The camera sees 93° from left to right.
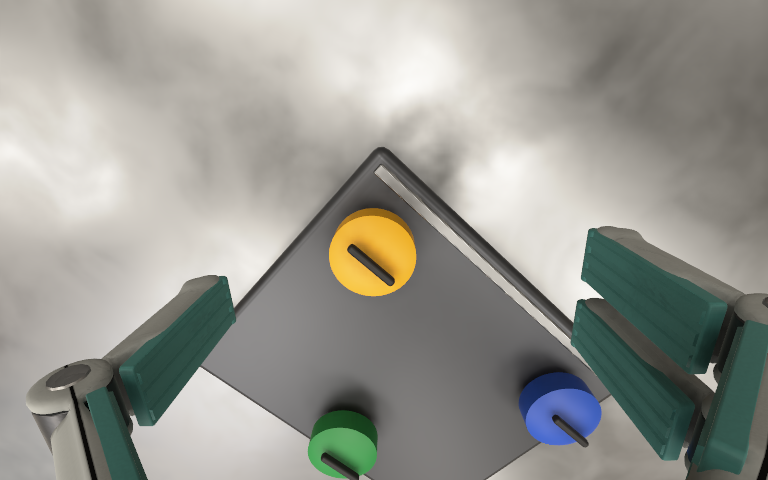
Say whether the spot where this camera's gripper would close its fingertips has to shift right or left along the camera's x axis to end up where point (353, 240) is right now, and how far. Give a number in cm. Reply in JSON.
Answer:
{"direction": "left", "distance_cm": 2.4}

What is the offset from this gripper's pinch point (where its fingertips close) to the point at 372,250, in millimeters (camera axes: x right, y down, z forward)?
(-13, -13, 82)

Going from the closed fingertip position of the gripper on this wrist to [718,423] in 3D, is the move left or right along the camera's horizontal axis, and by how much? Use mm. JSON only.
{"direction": "right", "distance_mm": 37}

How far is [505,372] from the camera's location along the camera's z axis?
0.904 feet

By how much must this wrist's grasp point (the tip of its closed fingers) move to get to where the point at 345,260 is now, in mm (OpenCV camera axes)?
(-29, -7, 84)

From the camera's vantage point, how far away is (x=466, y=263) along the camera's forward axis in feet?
0.804

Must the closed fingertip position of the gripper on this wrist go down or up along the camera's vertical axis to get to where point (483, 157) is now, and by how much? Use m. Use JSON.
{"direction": "up", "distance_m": 0.071}

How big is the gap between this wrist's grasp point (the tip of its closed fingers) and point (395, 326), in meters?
0.141

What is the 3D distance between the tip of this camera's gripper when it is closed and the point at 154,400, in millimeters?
76

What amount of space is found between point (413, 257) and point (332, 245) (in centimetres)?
4.8

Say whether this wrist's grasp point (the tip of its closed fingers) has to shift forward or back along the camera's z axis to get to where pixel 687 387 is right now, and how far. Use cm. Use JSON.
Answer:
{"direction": "back", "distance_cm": 4.1}

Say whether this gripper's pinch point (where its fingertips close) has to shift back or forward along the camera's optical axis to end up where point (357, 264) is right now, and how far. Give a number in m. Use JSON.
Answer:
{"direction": "forward", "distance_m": 0.085}

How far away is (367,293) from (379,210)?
0.169ft

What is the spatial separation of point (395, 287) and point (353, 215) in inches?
1.99

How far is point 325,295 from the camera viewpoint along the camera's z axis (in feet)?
0.840

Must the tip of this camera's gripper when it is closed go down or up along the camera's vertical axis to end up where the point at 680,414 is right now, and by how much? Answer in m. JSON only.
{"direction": "down", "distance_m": 0.021}

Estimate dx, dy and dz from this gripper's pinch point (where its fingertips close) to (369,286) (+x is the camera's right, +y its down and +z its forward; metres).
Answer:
(-0.015, 0.009, 0.091)

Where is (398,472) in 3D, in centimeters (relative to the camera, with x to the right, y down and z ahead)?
(1.2, 19.9, 31.5)

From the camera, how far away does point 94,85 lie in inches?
8.84

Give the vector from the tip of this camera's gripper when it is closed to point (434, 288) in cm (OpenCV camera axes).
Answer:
(2.8, 1.5, 12.3)
